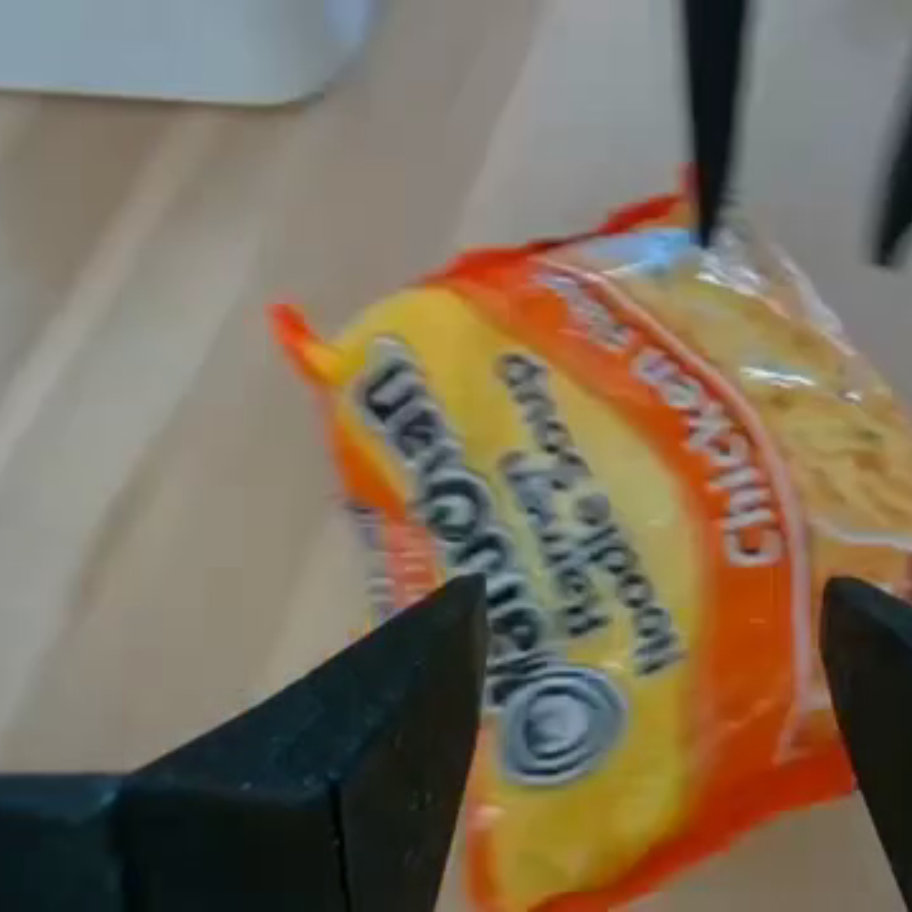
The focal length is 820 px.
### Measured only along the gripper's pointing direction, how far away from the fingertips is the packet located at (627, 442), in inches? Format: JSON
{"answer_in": 2.0}

